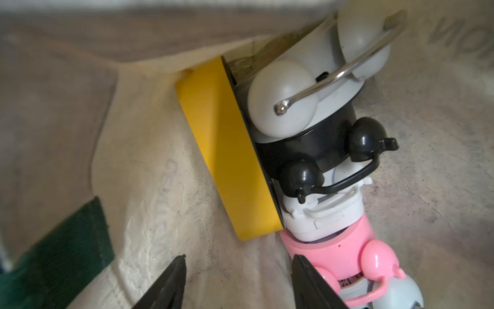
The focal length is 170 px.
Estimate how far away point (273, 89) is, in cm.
11.4
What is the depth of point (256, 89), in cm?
12.1
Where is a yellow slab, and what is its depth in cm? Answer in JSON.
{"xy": [204, 92], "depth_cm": 13.0}
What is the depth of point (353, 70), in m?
0.11
